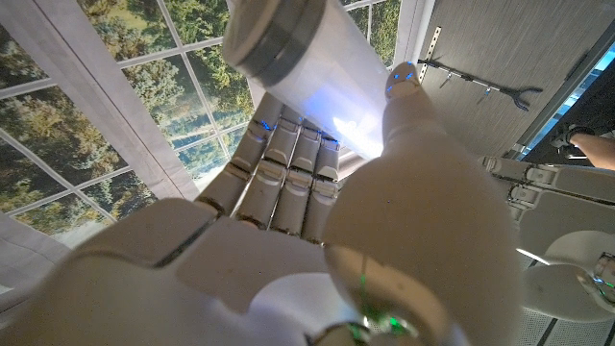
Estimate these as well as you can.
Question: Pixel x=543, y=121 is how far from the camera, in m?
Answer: Approx. 1.315 m

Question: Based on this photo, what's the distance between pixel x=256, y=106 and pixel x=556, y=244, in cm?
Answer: Approx. 59.9 cm

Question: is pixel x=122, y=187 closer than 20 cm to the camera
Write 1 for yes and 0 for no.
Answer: 0

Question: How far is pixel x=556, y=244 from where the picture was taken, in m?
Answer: Approx. 0.192 m

